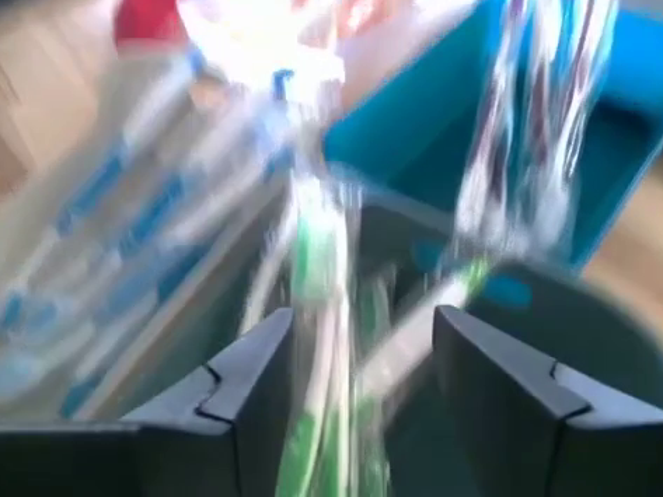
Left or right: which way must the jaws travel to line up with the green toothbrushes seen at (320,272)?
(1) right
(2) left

(2) left

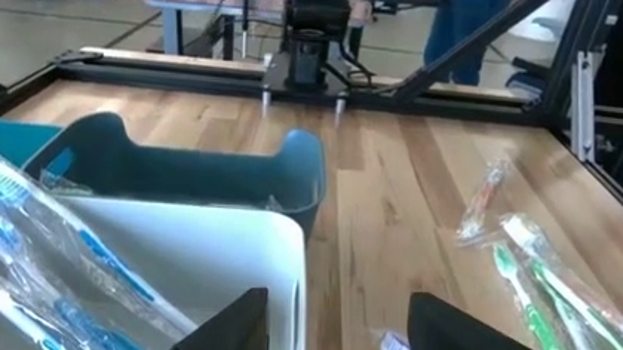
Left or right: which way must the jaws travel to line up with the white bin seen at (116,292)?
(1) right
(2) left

(2) left

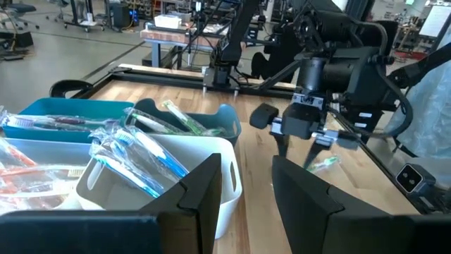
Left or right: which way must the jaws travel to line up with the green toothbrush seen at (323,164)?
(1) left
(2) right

(2) right

